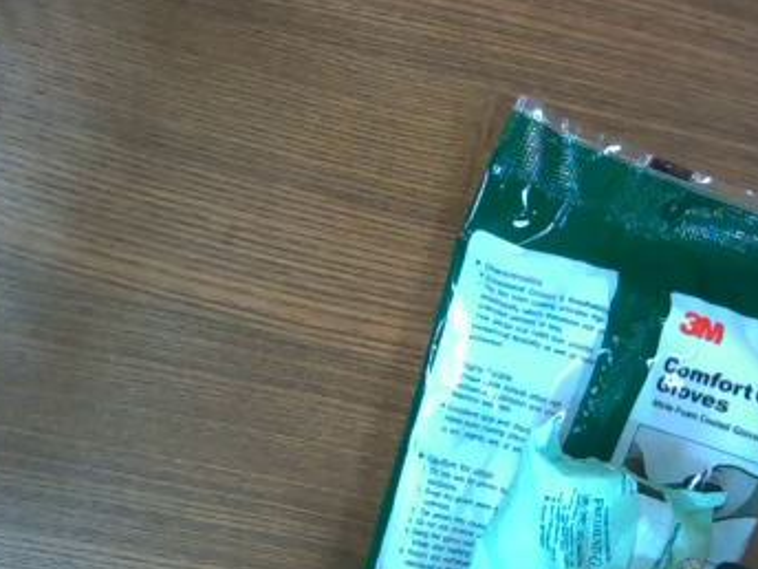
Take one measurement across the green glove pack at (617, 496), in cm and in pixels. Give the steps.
Physical span ≈ 12.5 cm
Endpoints: (411, 421), (746, 544)
Span in the image = √((746 - 411)² + (544 - 421)²) = 357 px
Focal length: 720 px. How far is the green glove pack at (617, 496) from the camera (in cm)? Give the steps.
Depth = focal length · physical span / span in the image = 720 · 12.5 / 357 = 25.2 cm
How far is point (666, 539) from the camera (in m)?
0.215
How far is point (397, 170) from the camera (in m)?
0.249
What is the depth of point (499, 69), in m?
0.250
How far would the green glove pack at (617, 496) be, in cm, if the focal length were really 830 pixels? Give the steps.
Depth = focal length · physical span / span in the image = 830 · 12.5 / 357 = 29.1 cm
